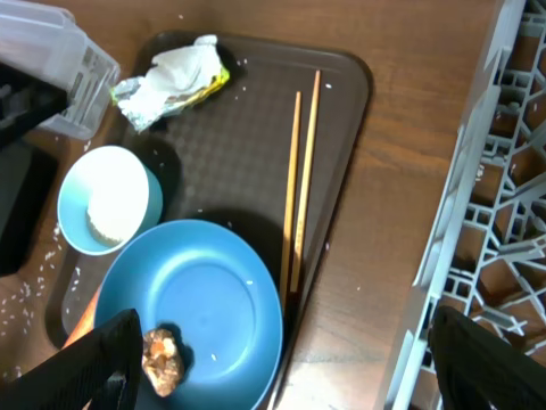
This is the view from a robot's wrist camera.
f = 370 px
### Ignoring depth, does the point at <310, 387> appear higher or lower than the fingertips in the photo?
lower

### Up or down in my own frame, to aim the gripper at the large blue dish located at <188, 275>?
down

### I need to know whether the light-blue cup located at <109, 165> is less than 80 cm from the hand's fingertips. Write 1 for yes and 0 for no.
1

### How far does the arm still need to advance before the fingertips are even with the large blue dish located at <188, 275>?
approximately 26.1 cm

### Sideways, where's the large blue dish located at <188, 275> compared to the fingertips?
11.3 cm left

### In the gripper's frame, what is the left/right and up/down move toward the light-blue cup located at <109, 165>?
21.2 cm left, 6.7 cm down

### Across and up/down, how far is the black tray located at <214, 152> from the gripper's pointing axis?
8.9 cm left, 5.2 cm down

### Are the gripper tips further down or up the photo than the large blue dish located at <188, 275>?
down

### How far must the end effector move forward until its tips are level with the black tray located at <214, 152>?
approximately 33.9 cm

